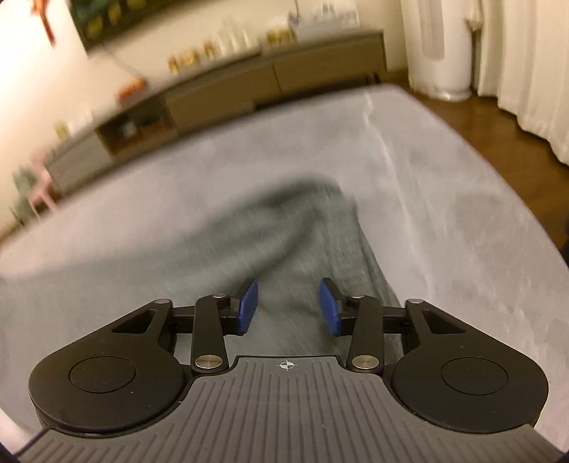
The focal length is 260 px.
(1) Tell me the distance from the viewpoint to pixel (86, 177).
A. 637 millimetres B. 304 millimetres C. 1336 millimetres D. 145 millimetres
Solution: C
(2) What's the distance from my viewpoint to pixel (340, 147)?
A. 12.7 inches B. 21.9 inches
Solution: A
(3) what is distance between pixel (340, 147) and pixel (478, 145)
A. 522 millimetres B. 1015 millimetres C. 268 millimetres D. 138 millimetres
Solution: B
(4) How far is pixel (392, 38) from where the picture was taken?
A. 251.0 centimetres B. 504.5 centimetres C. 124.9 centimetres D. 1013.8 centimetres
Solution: C
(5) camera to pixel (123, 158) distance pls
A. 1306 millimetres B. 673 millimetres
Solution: A
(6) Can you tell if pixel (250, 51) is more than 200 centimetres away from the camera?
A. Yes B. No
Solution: B
